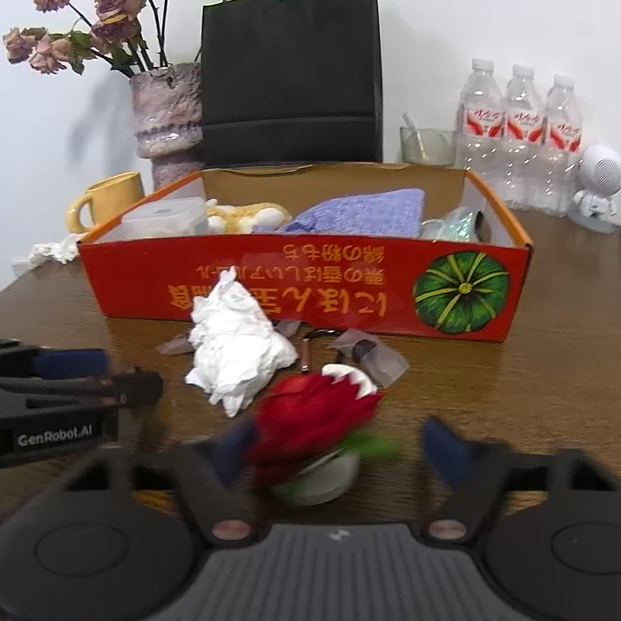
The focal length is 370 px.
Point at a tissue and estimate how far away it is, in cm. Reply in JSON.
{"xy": [240, 349], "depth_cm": 19.7}
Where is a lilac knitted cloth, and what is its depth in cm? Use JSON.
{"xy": [393, 213], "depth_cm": 24.5}
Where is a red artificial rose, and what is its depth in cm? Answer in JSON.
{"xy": [305, 414], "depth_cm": 12.2}
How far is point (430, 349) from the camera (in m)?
0.23
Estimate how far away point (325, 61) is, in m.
0.37
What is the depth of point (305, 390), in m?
0.13
